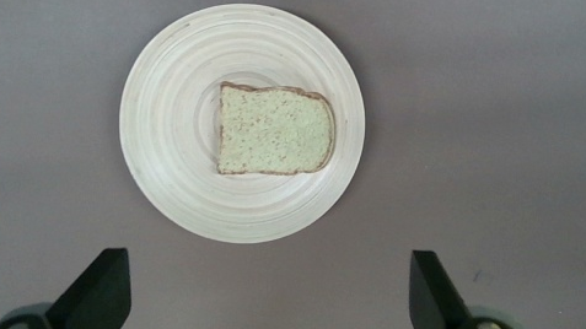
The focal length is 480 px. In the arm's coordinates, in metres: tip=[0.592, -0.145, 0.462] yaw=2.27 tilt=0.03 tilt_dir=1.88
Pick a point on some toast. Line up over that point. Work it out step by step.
Toast: pixel (273, 131)
Going straight down, the gripper lands at: (283, 114)
Offset right in the image ≈ -0.013 m
Offset up in the image ≈ -0.022 m
Image right, in the arm's axes = (cos(yaw), sin(yaw)) = (cos(2.27), sin(2.27)) = (-0.644, 0.765)
Image up, in the arm's axes = (-sin(yaw), cos(yaw)) = (-0.765, -0.644)
Move = offset right × image right + offset up × image up = -0.013 × (-0.644, 0.765) + (-0.022) × (-0.765, -0.644) = (0.025, 0.004) m
New position = tip + move = (0.592, -0.145) + (0.025, 0.004) = (0.617, -0.141) m
Length of the move = √(0.025² + 0.004²) = 0.025 m
Already lined up (within 0.02 m)? 0.025 ≥ 0.02, so no
